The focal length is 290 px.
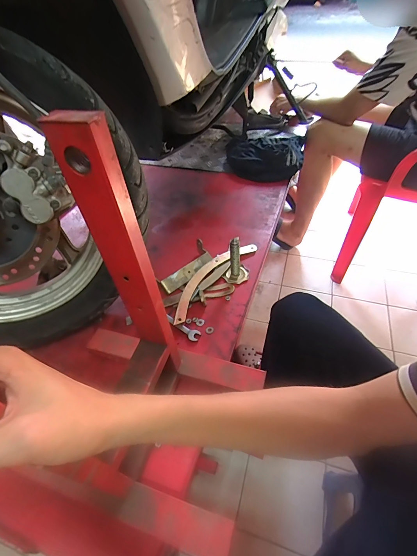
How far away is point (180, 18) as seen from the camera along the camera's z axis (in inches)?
14.42

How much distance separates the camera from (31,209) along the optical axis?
34.3 centimetres

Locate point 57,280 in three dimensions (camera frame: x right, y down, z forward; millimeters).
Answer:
(-256, 5, 488)

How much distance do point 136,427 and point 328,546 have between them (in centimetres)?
31.8

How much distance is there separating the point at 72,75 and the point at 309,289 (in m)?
1.072

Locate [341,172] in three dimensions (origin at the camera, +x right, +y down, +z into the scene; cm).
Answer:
(61.8, -48.9, 133.5)

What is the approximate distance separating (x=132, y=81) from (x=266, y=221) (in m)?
0.418

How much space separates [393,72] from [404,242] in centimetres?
83.0

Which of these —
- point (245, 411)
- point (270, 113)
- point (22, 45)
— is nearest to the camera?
point (245, 411)

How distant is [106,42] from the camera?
40.4 centimetres

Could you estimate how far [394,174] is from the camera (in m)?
0.881

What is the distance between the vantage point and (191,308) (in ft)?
1.793

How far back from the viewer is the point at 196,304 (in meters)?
0.548

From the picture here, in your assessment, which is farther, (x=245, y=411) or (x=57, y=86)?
(x=57, y=86)

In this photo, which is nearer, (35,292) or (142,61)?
(142,61)

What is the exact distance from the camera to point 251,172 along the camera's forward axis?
0.879m

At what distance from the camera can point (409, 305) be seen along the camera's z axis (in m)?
1.136

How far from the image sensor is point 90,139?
0.184 m

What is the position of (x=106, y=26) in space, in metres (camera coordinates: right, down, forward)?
(-0.134, -0.330, 0.377)

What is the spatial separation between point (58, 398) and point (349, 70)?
4.328 ft

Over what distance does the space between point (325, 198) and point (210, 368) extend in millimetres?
1353

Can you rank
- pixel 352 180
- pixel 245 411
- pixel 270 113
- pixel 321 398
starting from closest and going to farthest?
pixel 245 411 → pixel 321 398 → pixel 270 113 → pixel 352 180

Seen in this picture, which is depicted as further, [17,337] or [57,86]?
[17,337]
